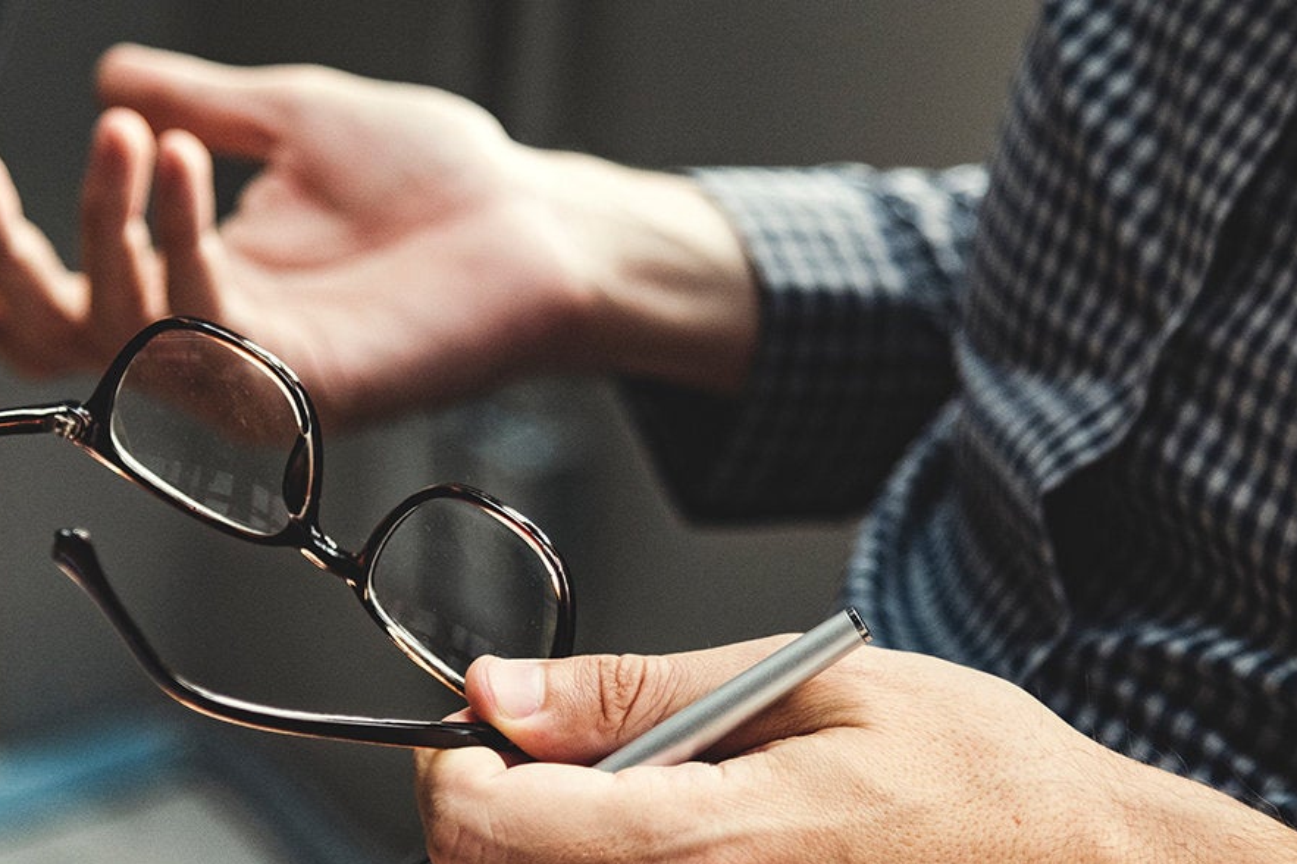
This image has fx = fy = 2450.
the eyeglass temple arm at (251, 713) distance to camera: 484 mm
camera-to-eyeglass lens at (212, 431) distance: 553 mm
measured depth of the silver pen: 491 mm
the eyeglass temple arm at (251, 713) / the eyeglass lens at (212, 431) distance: 95 mm
